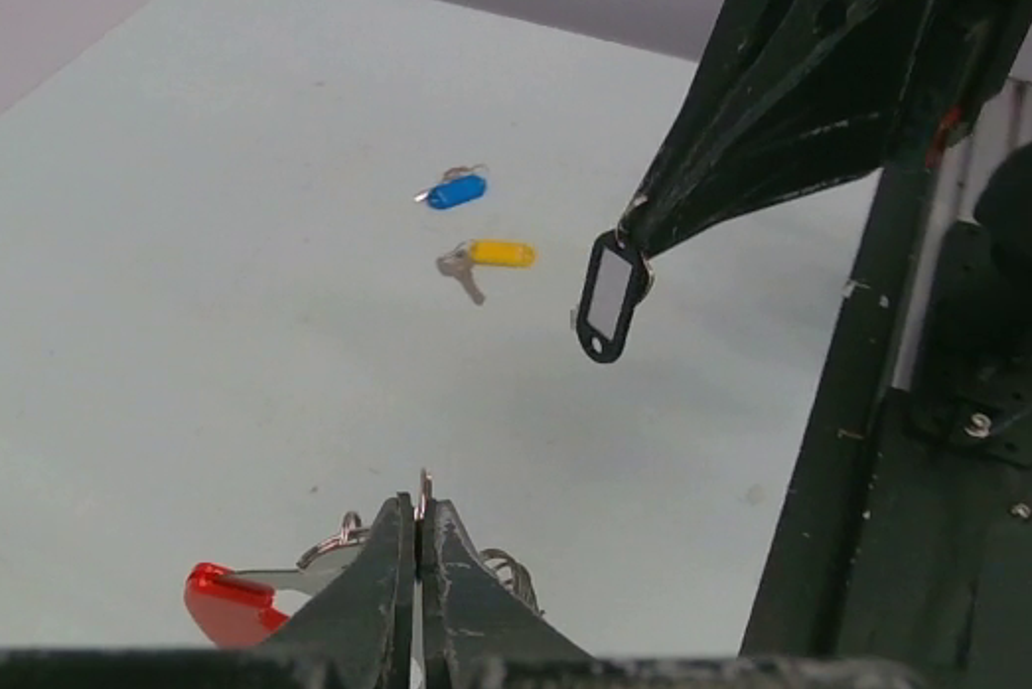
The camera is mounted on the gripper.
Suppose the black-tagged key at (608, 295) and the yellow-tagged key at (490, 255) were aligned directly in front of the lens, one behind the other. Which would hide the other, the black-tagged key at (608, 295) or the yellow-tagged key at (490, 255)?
The black-tagged key
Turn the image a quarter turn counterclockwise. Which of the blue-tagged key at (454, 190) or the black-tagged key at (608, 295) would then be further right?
The black-tagged key
